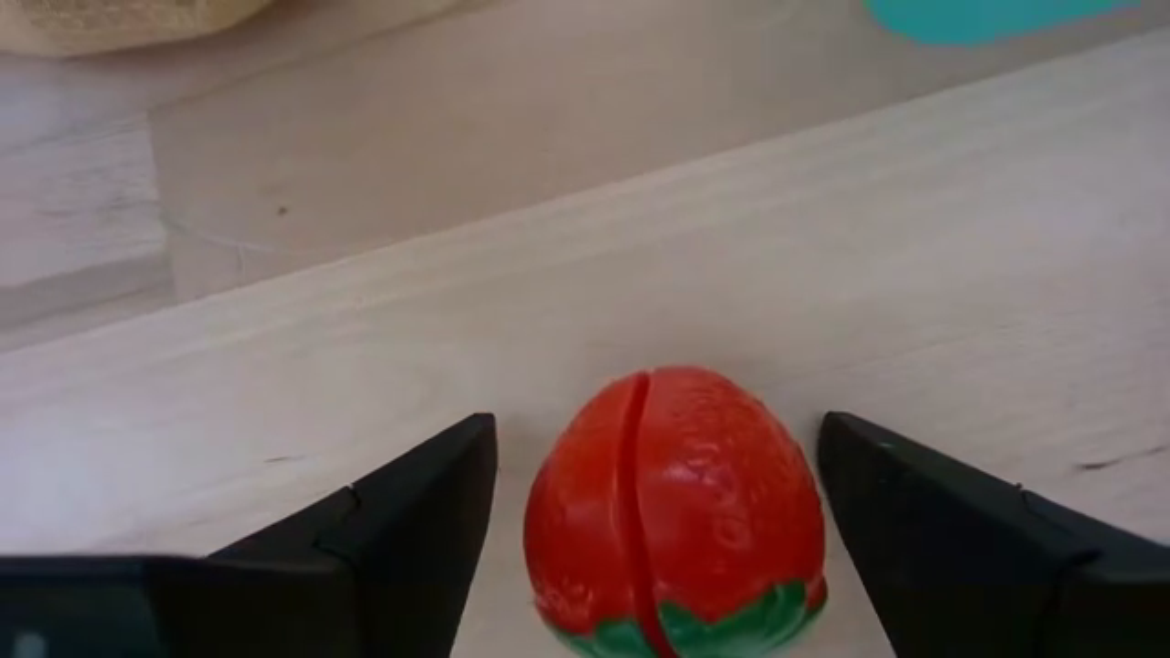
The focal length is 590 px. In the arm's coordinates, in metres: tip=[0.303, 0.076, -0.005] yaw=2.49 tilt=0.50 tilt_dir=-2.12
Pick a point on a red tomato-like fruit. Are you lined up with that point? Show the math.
Red tomato-like fruit: at (677, 521)
Where the gripper would land: (645, 438)
Error right in the picture ≈ 0.002 m
Error up in the picture ≈ -0.010 m
Picture right, in the arm's axes = (cos(yaw), sin(yaw)) = (cos(2.49), sin(2.49)) = (-0.795, 0.606)
Picture up, in the arm's axes = (-sin(yaw), cos(yaw)) = (-0.606, -0.795)
Move = error right × picture right + error up × picture up = 0.002 × (-0.795, 0.606) + (-0.010) × (-0.606, -0.795) = (0.004, 0.009) m
Goal = tip + move = (0.303, 0.076) + (0.004, 0.009) = (0.307, 0.085) m
Distance to move = √(0.004² + 0.009²) = 0.010 m
Lined up (within 0.02 m)? 0.010 < 0.02, so yes
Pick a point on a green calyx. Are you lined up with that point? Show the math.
Green calyx: at (757, 629)
Where the gripper would land: (645, 438)
Error right in the picture ≈ 0.013 m
Error up in the picture ≈ -0.023 m
Picture right, in the arm's axes = (cos(yaw), sin(yaw)) = (cos(2.49), sin(2.49)) = (-0.795, 0.606)
Picture up, in the arm's axes = (-sin(yaw), cos(yaw)) = (-0.606, -0.795)
Move = error right × picture right + error up × picture up = 0.013 × (-0.795, 0.606) + (-0.023) × (-0.606, -0.795) = (0.004, 0.026) m
Goal = tip + move = (0.303, 0.076) + (0.004, 0.026) = (0.307, 0.102) m
Distance to move = √(0.004² + 0.026²) = 0.026 m
Lined up (within 0.02 m)? 0.026 ≥ 0.02, so no
